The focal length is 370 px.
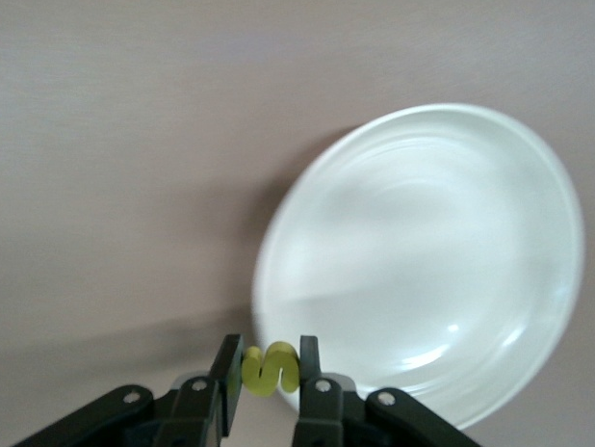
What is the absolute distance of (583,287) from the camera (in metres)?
0.259

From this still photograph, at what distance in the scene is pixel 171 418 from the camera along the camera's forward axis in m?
0.094

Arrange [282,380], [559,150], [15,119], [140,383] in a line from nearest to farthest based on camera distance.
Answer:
[282,380] < [15,119] < [140,383] < [559,150]

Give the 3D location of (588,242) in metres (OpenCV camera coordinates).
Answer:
(0.199, 0.013, 0.252)

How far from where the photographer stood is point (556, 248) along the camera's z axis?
0.228 meters

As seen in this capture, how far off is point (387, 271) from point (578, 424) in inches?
8.43

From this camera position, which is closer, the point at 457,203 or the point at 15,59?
the point at 15,59

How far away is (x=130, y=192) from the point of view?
0.607 feet

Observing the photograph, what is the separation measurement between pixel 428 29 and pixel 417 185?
0.085 meters

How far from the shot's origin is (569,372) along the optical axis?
271 mm

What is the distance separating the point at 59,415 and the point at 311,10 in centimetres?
25.1

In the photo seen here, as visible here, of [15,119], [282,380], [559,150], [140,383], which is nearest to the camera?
[282,380]

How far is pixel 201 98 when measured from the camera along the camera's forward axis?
18.4cm

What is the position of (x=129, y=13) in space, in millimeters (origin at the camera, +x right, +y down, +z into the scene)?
(-78, -97, 170)

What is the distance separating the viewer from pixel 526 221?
0.227m

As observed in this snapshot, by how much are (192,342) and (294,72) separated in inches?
6.11

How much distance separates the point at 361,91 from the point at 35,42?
15.6 cm

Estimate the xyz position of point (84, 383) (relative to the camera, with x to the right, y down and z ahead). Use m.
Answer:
(-0.114, 0.086, 0.198)

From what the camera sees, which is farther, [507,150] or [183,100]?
[507,150]

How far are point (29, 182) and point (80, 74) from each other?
0.056 metres

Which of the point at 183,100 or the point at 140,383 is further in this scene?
the point at 140,383

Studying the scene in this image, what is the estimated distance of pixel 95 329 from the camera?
19.4 centimetres

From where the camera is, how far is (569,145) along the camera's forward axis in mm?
235
